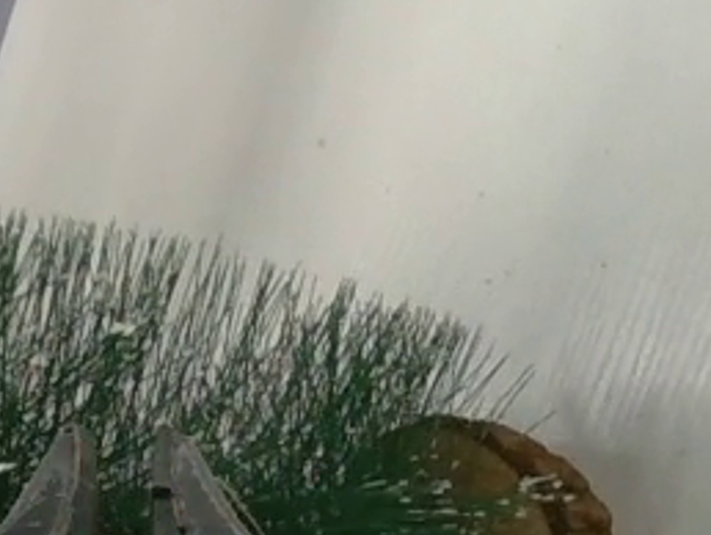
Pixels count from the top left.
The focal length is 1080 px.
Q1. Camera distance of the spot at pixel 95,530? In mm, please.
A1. 102 millimetres or so.

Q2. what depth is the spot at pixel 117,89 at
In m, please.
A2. About 0.543 metres from the camera.

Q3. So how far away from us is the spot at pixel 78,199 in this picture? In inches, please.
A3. About 21.5 inches.

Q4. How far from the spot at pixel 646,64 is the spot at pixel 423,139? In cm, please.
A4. 8.3 centimetres

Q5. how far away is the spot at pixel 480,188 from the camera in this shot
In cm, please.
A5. 37.8 centimetres or so.

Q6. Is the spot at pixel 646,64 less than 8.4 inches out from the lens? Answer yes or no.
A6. No

